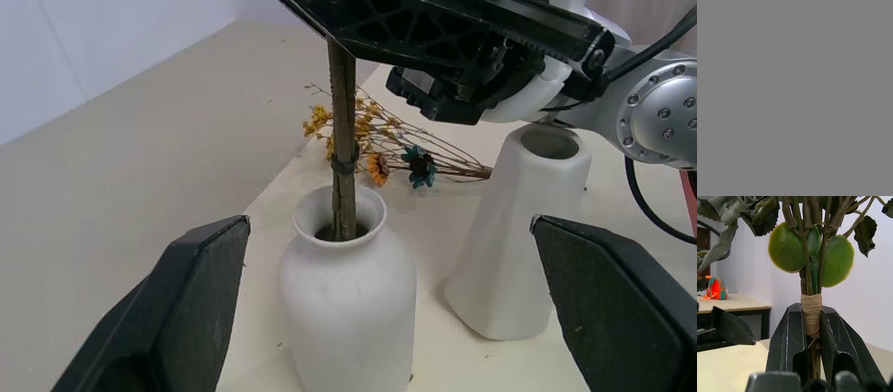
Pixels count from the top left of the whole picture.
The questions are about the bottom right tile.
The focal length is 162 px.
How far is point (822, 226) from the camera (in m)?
0.08
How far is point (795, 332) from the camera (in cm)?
6.5
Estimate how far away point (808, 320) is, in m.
0.08
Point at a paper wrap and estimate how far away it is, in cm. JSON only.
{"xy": [811, 314], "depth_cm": 8.2}
